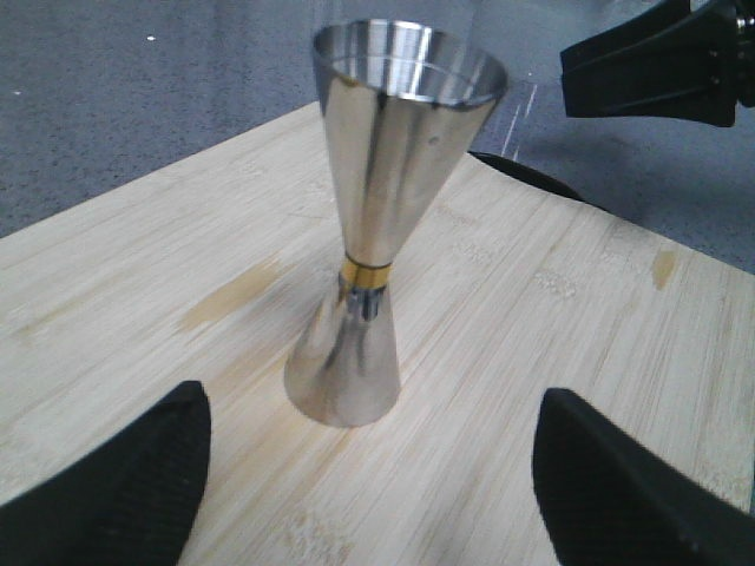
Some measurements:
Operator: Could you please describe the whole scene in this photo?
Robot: A shiny metal jigger with a narrow, gold-banded middle stands upright on a pale wooden surface. Black, pointed gripper parts reach in from the lower edge and the upper right. Behind the wood is a dark, speckled grey-blue surface.
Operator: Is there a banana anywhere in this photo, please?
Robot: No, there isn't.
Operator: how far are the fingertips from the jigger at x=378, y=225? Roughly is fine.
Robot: 5 cm
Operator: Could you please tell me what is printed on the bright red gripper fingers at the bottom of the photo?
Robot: The gripper fingers at the bottom are actually black, not red, and no printing is visible on them.
